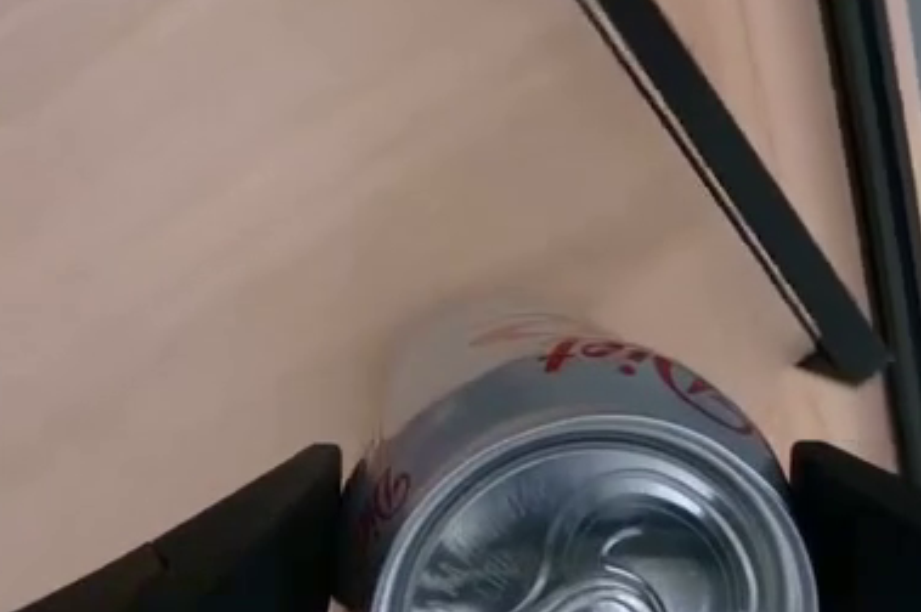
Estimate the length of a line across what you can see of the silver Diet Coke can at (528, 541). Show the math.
Actual size ~ 5.4 cm
Endpoints: (343, 541), (800, 541)
Size in the image = 800 - 343 = 457 px
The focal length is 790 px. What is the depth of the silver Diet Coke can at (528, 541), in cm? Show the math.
Depth = focal length * actual size / size in the image = 790 * 5.4 / 457 = 9.3 cm
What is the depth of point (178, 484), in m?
0.207
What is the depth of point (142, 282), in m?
0.201
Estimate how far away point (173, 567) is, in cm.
6.9
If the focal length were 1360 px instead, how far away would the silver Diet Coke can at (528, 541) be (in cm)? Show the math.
Depth = focal length * actual size / size in the image = 1360 * 5.4 / 457 = 16.1 cm
